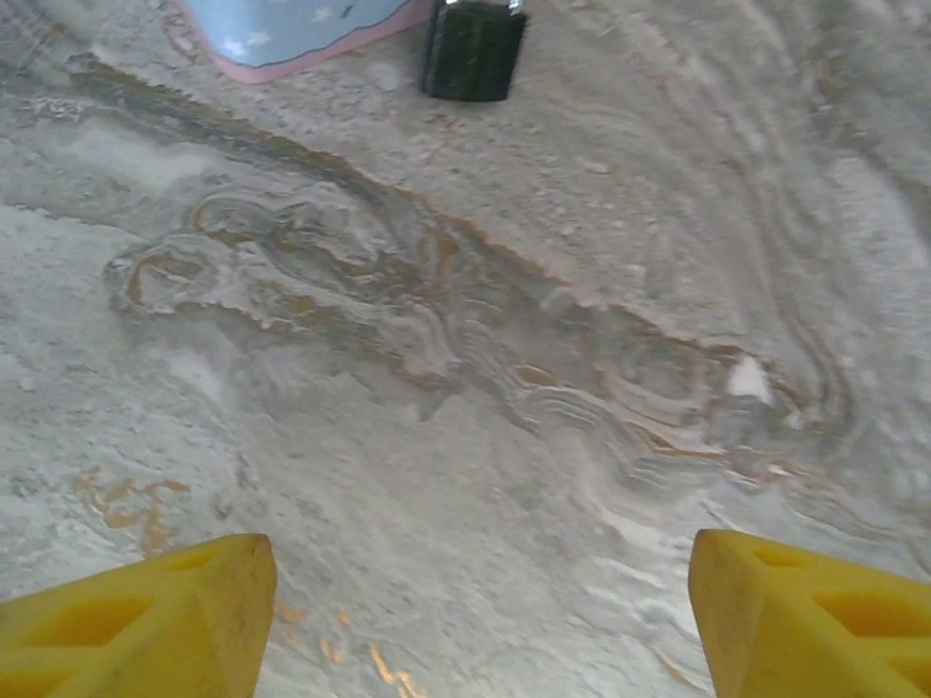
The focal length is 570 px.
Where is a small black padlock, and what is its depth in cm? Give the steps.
Location: (473, 37)
Edges: (426, 42), (519, 54)
Size in pixels = sqrt((519 - 426)**2 + (54 - 42)**2) = 94 px
Real size ~ 3.1 cm
Depth = focal length * real size / size in pixels = 570 * 3.1 / 94 = 18.8 cm
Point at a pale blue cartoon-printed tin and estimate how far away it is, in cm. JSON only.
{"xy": [259, 39], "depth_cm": 15.9}
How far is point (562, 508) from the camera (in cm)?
19.4
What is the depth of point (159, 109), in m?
0.168
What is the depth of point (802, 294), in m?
0.244
